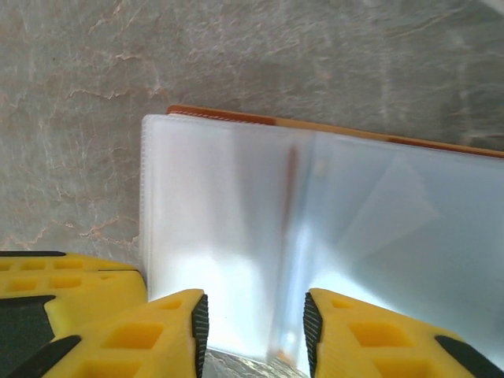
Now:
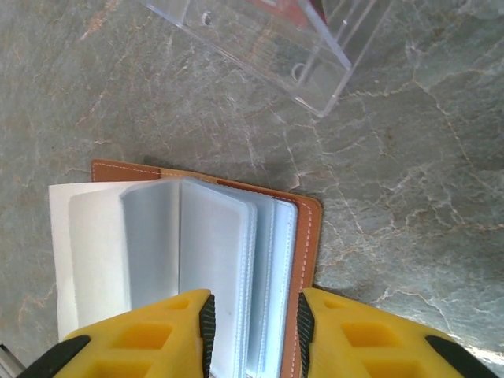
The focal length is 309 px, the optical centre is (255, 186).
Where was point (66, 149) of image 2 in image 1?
[73, 62]
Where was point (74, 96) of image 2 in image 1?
out of view
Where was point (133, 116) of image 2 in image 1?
[182, 22]
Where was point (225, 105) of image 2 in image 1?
[352, 13]
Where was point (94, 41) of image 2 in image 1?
out of view
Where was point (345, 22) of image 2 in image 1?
out of view
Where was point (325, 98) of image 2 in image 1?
out of view
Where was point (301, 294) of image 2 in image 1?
on the gripper
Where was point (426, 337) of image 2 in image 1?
on the gripper
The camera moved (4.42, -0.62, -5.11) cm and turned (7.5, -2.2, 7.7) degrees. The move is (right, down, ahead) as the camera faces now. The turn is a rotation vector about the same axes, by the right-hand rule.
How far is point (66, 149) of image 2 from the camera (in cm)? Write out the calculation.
In image 1: (73, 62)
Lens distortion: small
Without the rotation = (73, 62) rotated by (-7.5, 2.2, -7.7) degrees = (84, 132)
Parallax in x = 84 − 66 = 18 px
Pixels from centre = 84 − 255 = -171 px
Depth = (focal length × move right − pixels from centre × move ahead) ÷ parallax = (309 × 4.42 − (-171) × (-5.11)) ÷ 18 = (1365.78 − 873.81) ÷ 18 = 491.97 ÷ 18 = 27.3 cm
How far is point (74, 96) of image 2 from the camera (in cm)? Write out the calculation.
In image 1: out of view, so can't triangulate
Depth ≈ 25.0 cm
